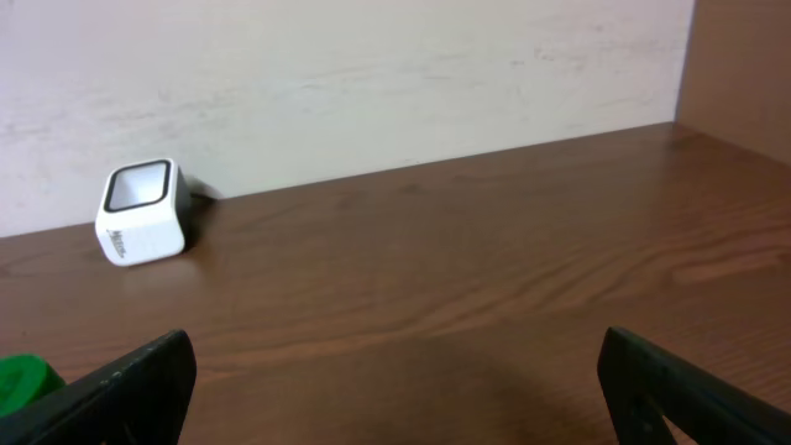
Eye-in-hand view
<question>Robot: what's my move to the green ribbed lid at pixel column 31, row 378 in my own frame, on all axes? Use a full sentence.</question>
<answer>Relative to the gripper's fingertips, the green ribbed lid at pixel column 31, row 378 is positioned 20.6 cm to the left, 10.5 cm down and 9.6 cm forward.</answer>
